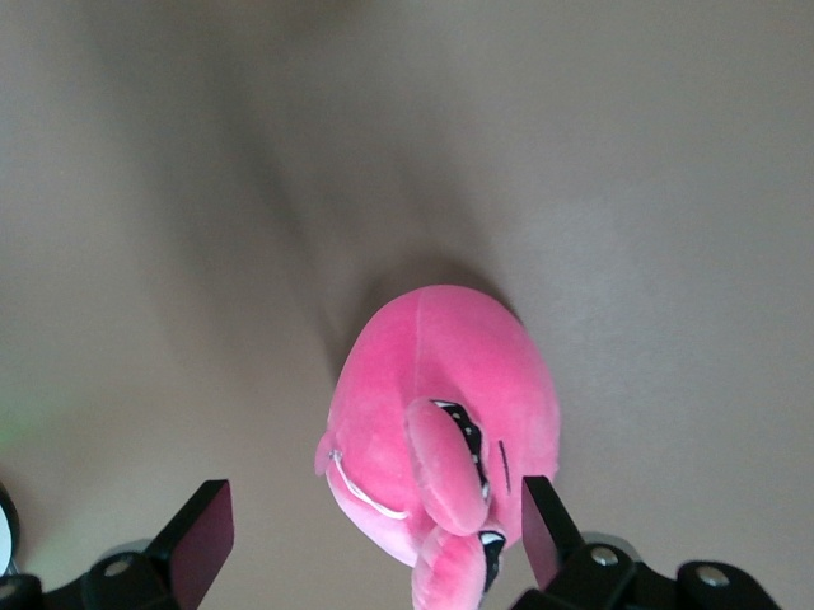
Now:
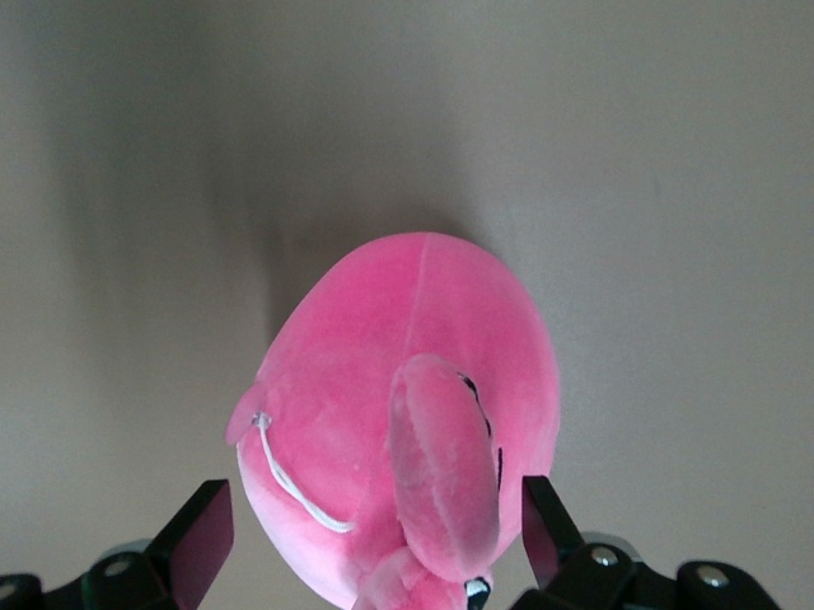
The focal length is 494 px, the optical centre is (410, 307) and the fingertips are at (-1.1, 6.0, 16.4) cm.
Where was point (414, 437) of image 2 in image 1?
[415, 455]
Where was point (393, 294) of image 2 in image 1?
[401, 350]
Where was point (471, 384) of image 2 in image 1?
[458, 408]
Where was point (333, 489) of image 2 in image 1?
[390, 492]
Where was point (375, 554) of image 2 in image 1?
[427, 529]
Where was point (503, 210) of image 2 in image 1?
[510, 241]
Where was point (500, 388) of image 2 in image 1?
[490, 400]
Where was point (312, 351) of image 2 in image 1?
[357, 401]
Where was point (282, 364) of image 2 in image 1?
[341, 413]
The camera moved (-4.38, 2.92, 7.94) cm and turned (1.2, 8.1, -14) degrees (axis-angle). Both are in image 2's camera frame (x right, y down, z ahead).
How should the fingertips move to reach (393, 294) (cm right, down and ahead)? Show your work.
Same point in image 1: (401, 350)
Lens distortion: small
With the camera's turn undone = (401, 350) rotated by (-1.2, -8.1, 14) degrees = (319, 349)
Disparity in x = 319 - 393 = -74 px
Pixels from centre = 319 - 410 = -91 px
Depth = (focal length * move right - pixels from centre * move ahead) / disparity = (494 * (-4.38) - (-91) * 7.94) / (-74) = (-2163.72 - (-722.54)) / (-74) = -1441.18 / (-74) = 19.5 cm
Right of the camera = (x - centre x) * depth / focal length = (393 - 410) * 19.5 / 494 = -0.7 cm
Down from the camera = (y - centre y) * depth / focal length = (294 - 307) * 19.5 / 494 = -0.5 cm
Offset = (right, down, depth) - fingertips = (-0.7, -0.5, 19.5) - (-1.1, 6.0, 16.4) = (0.4, -6.5, 3.1) cm
Between the fingers? no
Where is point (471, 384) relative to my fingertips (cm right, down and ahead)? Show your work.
Same point in image 1: (458, 408)
Lens distortion: small
With the camera's turn undone = (458, 408) rotated by (-1.2, -8.1, 14) degrees = (362, 419)
Disparity in x = 362 - 471 = -109 px
Pixels from centre = 362 - 410 = -48 px
Depth = (focal length * move right - pixels from centre * move ahead) / disparity = (494 * (-4.38) - (-48) * 7.94) / (-109) = (-2163.72 - (-381.12)) / (-109) = -1782.6 / (-109) = 16.4 cm
Right of the camera = (x - centre x) * depth / focal length = (471 - 410) * 16.4 / 494 = 2.0 cm
Down from the camera = (y - centre y) * depth / focal length = (384 - 307) * 16.4 / 494 = 2.6 cm
Offset = (right, down, depth) - fingertips = (2.0, 2.6, 16.4) - (-1.1, 6.0, 16.4) = (3.1, -3.4, 0.0) cm
Between the fingers? no
